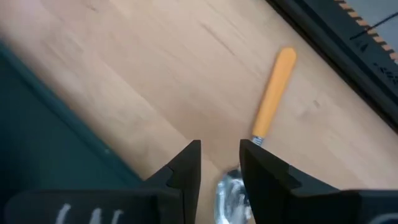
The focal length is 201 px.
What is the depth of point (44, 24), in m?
0.199
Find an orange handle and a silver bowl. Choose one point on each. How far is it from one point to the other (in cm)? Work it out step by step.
Orange handle: pixel (272, 93), depth ≈ 20.4 cm
Silver bowl: pixel (227, 187), depth ≈ 20.2 cm
Gap across the image ≈ 10.5 cm
Depth gap = 20.4 − 20.2 = 0.2 cm
Straight-line distance = √(gap across the image² + depth gap²) = √(10.5² + 0.2²) = 10.5 cm
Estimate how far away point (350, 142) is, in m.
0.215
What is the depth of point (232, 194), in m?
0.201
